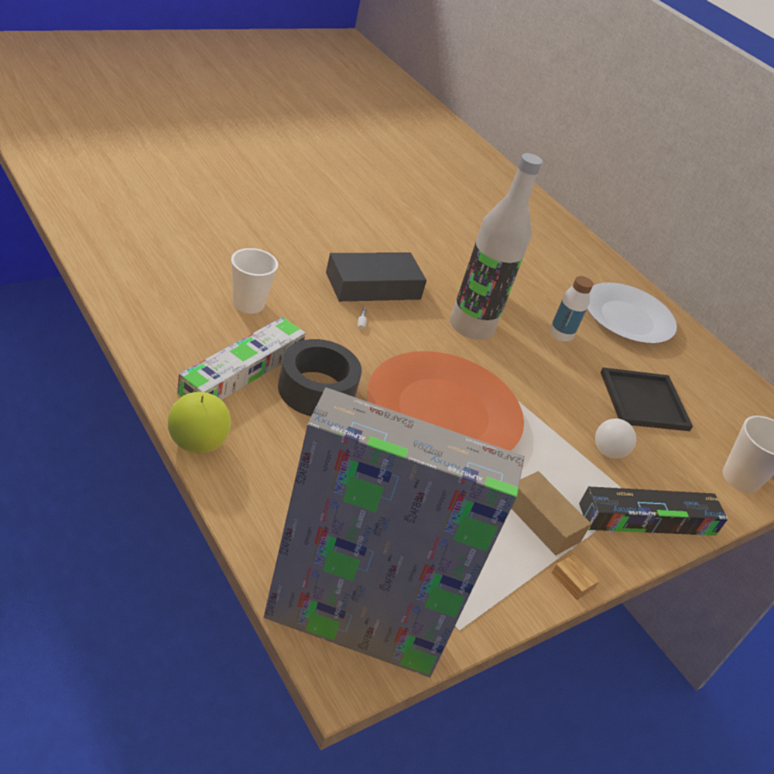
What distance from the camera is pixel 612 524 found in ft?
3.84

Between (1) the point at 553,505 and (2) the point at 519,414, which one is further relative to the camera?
(2) the point at 519,414

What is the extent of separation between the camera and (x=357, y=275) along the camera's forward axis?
141.8cm

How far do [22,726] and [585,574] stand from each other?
97.6 cm

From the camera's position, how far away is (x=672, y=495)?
120.4 centimetres

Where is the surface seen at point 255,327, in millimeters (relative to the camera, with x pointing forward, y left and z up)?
(1333, 194, 88)

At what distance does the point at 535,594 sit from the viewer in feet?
3.54

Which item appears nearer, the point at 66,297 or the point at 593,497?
the point at 593,497

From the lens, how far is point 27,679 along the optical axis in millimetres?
1531

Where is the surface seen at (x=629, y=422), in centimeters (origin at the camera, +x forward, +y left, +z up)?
(135.3, -36.5, -5.3)

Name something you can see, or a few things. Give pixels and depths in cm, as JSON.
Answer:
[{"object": "bottle", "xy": [496, 257], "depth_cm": 133.1}, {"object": "cup", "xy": [251, 285], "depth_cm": 131.0}]

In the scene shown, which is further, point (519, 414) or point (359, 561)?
point (519, 414)

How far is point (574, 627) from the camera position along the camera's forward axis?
6.126ft

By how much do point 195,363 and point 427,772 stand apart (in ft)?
2.76

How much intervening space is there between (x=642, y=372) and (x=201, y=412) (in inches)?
28.79

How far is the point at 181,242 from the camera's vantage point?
57.11 inches

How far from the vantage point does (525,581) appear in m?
1.09

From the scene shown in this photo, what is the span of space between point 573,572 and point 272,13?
1.63 metres
